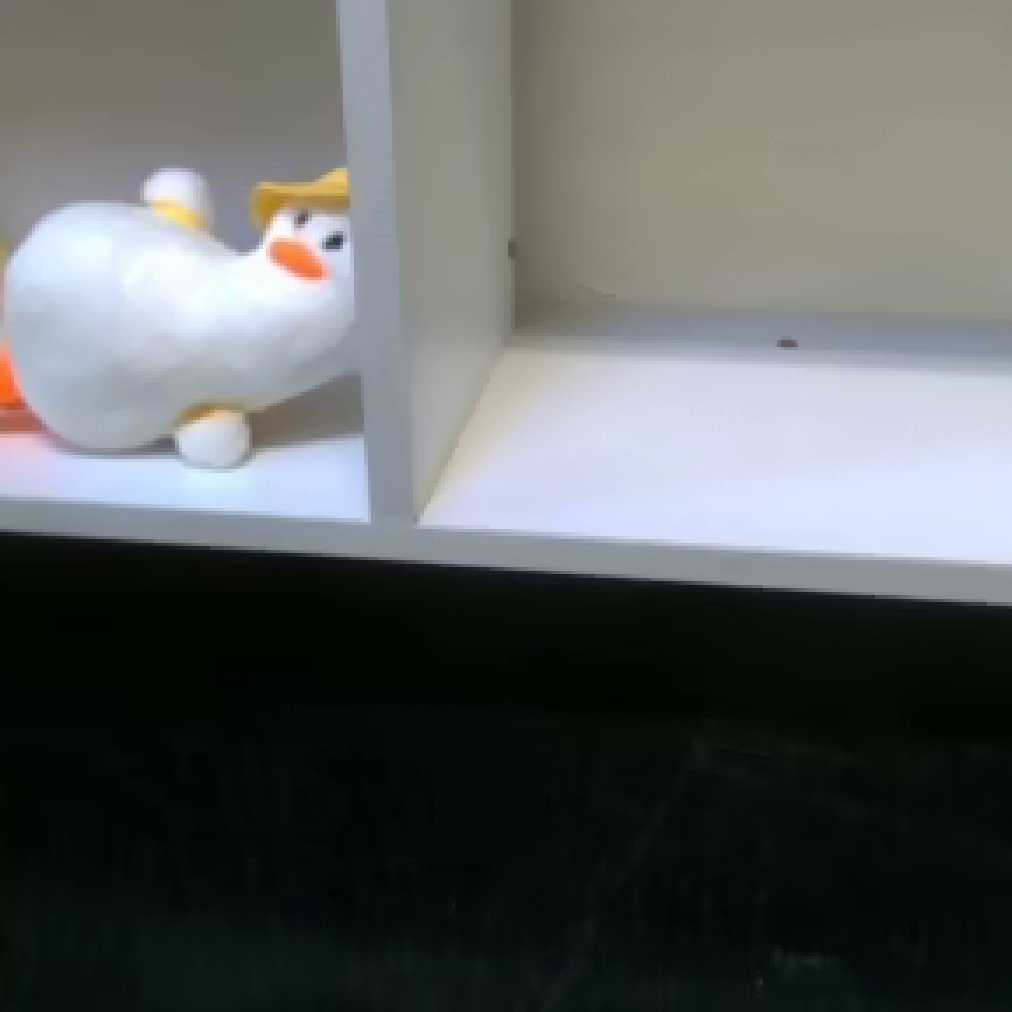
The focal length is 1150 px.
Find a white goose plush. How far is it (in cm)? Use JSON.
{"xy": [169, 334], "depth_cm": 33.5}
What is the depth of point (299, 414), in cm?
38.3
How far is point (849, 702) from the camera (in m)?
0.392
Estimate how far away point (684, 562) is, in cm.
31.6
